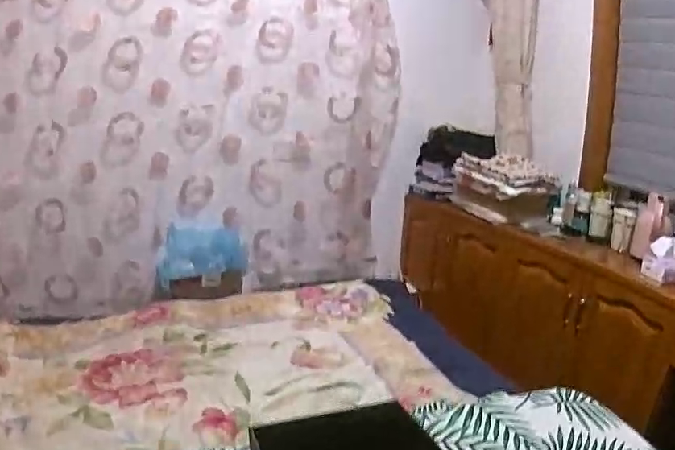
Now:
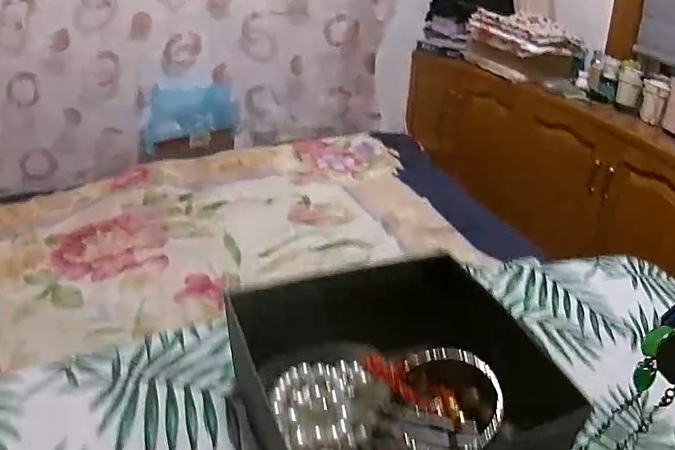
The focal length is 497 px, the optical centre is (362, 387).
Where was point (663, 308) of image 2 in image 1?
[580, 428]
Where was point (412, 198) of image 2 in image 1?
[401, 342]
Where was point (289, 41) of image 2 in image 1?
[292, 187]
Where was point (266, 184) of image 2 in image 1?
[271, 328]
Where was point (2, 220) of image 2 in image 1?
[33, 339]
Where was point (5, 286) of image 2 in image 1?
[39, 401]
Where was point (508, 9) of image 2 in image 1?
[490, 150]
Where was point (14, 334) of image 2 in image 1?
[50, 445]
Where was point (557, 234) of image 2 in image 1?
[532, 367]
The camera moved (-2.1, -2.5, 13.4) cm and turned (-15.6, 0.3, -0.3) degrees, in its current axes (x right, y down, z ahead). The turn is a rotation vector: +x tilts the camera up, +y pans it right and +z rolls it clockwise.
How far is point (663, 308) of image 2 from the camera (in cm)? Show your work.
In image 1: (580, 428)
Lens distortion: too large to triangulate
Depth by eye ~ 36.4 cm
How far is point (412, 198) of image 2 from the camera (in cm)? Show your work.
In image 1: (401, 342)
Lens distortion: too large to triangulate
Depth by eye ~ 112.5 cm
